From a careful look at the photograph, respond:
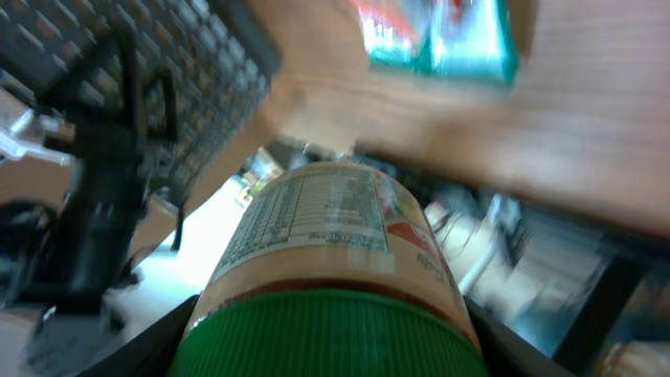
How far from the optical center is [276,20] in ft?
1.485

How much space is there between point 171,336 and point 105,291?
0.853 feet

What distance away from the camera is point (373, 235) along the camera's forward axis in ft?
0.247

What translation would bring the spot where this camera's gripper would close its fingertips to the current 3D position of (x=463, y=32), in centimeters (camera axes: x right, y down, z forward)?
(9.3, -14.4, 14.3)

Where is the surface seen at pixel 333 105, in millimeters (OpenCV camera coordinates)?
(3, -131, 543)

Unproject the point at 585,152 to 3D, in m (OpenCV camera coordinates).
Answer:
(0.203, -0.028, 0.269)

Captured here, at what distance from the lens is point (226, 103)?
50.4 centimetres

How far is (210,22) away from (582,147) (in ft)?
1.489

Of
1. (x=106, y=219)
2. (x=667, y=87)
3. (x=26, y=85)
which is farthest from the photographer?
(x=26, y=85)

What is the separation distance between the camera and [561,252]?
375 millimetres

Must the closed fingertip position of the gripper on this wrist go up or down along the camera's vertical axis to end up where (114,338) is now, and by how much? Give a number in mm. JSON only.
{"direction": "down", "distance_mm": 91}

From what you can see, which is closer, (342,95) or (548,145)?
(548,145)

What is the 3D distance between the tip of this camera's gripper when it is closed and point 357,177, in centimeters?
3.8

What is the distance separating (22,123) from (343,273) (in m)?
0.311

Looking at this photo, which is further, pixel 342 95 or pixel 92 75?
pixel 342 95

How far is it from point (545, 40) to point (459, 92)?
0.327 feet

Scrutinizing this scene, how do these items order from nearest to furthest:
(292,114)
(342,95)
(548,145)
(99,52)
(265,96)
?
1. (99,52)
2. (548,145)
3. (342,95)
4. (265,96)
5. (292,114)

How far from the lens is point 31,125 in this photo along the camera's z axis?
25.9 centimetres

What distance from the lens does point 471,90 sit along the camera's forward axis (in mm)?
305

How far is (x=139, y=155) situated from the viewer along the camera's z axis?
25.7cm

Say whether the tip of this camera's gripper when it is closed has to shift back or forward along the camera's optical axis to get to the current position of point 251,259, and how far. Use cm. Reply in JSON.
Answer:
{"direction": "back", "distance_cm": 2.4}

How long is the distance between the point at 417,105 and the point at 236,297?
0.357 m

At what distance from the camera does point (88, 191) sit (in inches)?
10.15

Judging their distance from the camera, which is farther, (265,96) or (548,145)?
(265,96)

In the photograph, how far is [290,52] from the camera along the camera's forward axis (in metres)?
0.501

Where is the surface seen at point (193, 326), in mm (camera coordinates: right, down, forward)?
(-28, 28, 68)

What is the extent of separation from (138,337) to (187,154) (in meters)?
0.463
